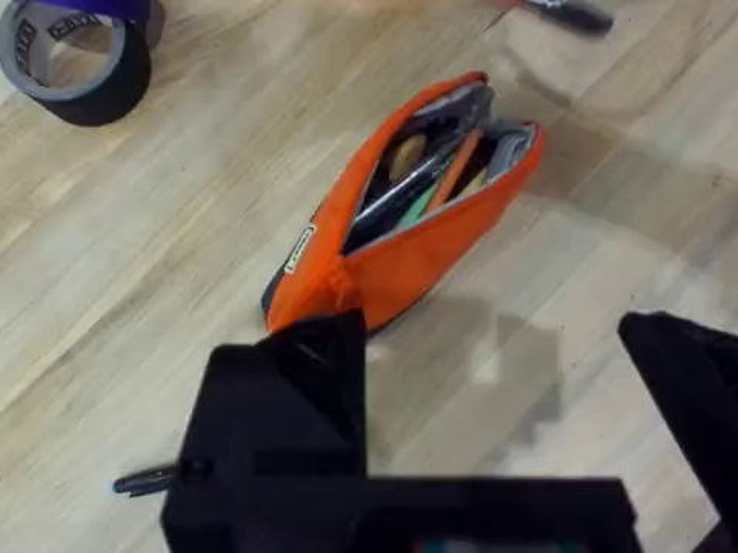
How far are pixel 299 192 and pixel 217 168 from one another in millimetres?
67

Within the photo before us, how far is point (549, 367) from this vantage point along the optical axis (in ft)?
1.364

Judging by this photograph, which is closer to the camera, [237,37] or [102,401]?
[102,401]

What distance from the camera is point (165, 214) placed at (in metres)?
0.431

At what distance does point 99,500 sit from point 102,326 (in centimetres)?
12.6

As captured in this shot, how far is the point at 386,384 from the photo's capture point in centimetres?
41.5

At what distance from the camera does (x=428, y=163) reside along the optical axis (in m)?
0.400

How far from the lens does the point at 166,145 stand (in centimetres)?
43.8

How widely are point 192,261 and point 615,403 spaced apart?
0.333m

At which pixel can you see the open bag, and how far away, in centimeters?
[408, 200], 39.8 centimeters

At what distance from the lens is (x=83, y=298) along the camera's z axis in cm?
42.3

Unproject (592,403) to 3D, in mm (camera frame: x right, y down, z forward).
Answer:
(165, 93, 413)

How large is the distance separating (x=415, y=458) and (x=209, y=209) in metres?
0.243

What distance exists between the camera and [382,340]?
0.418 m

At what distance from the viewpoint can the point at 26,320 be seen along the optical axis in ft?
1.383

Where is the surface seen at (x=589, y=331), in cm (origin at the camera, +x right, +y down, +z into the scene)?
(16.5, 4.1, 41.9)

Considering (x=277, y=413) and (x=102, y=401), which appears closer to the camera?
(x=277, y=413)

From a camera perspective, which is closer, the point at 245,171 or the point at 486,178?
the point at 486,178
